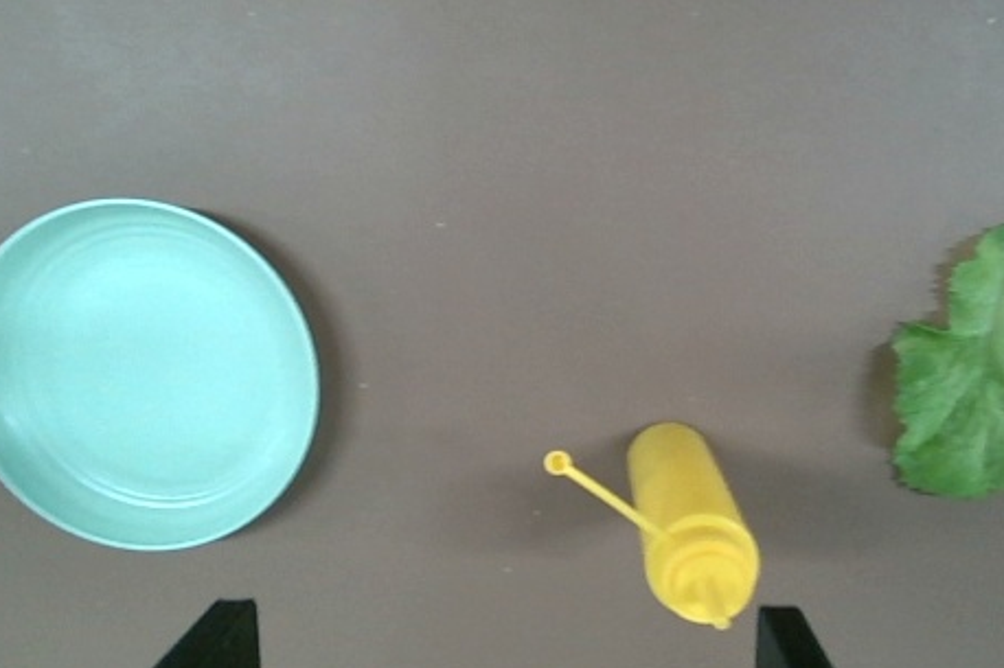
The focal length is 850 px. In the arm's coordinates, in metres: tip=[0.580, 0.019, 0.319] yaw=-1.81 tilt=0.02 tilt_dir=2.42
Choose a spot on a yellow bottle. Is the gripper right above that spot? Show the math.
Yellow bottle: at (700, 544)
Where the gripper would land: (552, 344)
Gap right in the image ≈ 0.063 m
Gap up in the image ≈ -0.060 m
Image right, in the arm's axes = (cos(yaw), sin(yaw)) = (cos(-1.81), sin(-1.81)) = (-0.237, -0.972)
Image up, in the arm's axes = (-sin(yaw), cos(yaw)) = (0.972, -0.237)
Move = gap right * image right + gap up * image up = 0.063 * (-0.237, -0.972) + (-0.060) * (0.972, -0.237) = (-0.073, -0.047) m
Goal = tip + move = (0.580, 0.019) + (-0.073, -0.047) = (0.507, -0.028) m
Length of the move = sqrt((-0.073)^2 + (-0.047)^2) = 0.087 m
Lined up (within 0.02 m)? 0.087 >= 0.02, so no
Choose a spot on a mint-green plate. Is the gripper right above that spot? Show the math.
Mint-green plate: at (134, 355)
Where the gripper would land: (552, 344)
Gap right in the image ≈ -0.237 m
Gap up in the image ≈ -0.002 m
Image right, in the arm's axes = (cos(yaw), sin(yaw)) = (cos(-1.81), sin(-1.81)) = (-0.237, -0.972)
Image up, in the arm's axes = (-sin(yaw), cos(yaw)) = (0.972, -0.237)
Move = gap right * image right + gap up * image up = -0.237 * (-0.237, -0.972) + (-0.002) * (0.972, -0.237) = (0.054, 0.231) m
Goal = tip + move = (0.580, 0.019) + (0.054, 0.231) = (0.634, 0.250) m
Length of the move = sqrt(0.054^2 + 0.231^2) = 0.237 m
Lined up (within 0.02 m)? 0.237 >= 0.02, so no
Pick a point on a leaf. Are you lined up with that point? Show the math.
Leaf: at (991, 384)
Where the gripper would land: (552, 344)
Gap right in the image ≈ 0.247 m
Gap up in the image ≈ -0.024 m
Image right, in the arm's axes = (cos(yaw), sin(yaw)) = (cos(-1.81), sin(-1.81)) = (-0.237, -0.972)
Image up, in the arm's axes = (-sin(yaw), cos(yaw)) = (0.972, -0.237)
Move = gap right * image right + gap up * image up = 0.247 * (-0.237, -0.972) + (-0.024) * (0.972, -0.237) = (-0.082, -0.234) m
Goal = tip + move = (0.580, 0.019) + (-0.082, -0.234) = (0.498, -0.215) m
Length of the move = sqrt((-0.082)^2 + (-0.234)^2) = 0.248 m
Lined up (within 0.02 m)? 0.248 >= 0.02, so no
